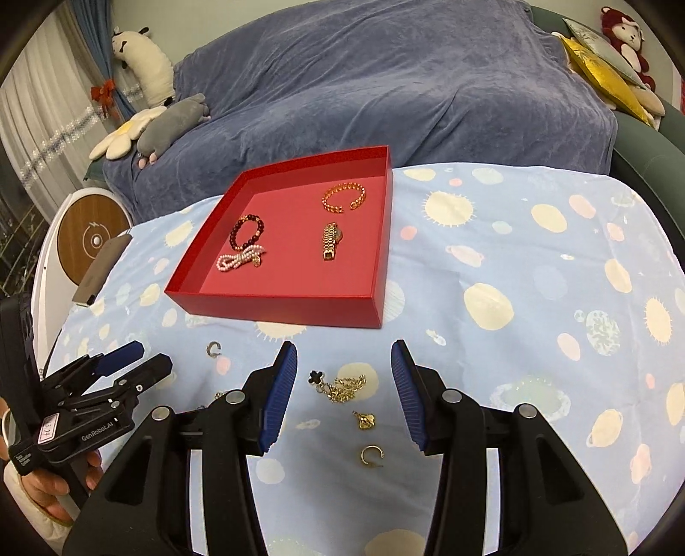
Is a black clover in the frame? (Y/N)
Y

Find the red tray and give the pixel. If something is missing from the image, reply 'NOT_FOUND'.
(274, 308)

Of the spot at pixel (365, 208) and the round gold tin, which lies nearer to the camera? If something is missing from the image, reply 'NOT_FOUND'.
NOT_FOUND

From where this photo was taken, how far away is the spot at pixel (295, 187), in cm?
39.5

